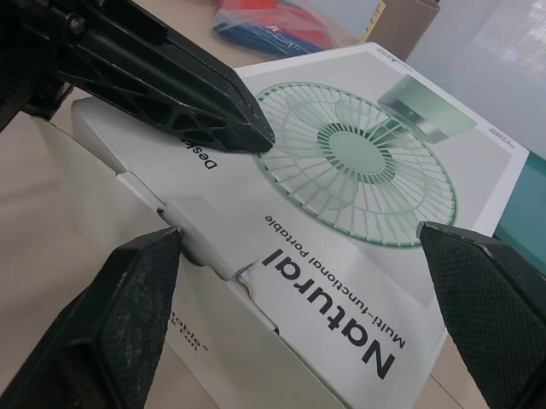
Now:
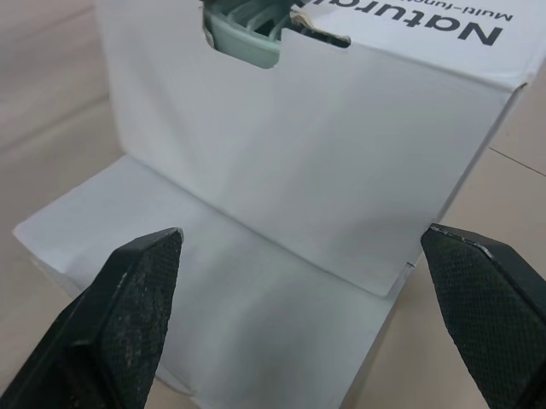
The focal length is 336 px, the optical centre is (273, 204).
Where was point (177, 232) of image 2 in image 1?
on the gripper
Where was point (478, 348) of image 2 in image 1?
on the gripper
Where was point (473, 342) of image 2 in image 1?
on the gripper
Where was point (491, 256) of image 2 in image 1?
on the gripper
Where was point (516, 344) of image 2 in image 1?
on the gripper
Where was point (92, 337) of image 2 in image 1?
on the gripper
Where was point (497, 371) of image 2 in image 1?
on the gripper
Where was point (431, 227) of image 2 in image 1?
on the gripper
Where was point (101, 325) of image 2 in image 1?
on the gripper
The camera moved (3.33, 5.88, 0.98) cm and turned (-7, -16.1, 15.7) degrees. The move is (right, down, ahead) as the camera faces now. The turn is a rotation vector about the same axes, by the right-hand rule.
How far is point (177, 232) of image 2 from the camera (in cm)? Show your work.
Same point in image 1: it moves with the camera, so can't triangulate
Depth ≈ 9.7 cm
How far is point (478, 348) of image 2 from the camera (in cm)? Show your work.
Same point in image 1: it moves with the camera, so can't triangulate
Depth ≈ 7.2 cm
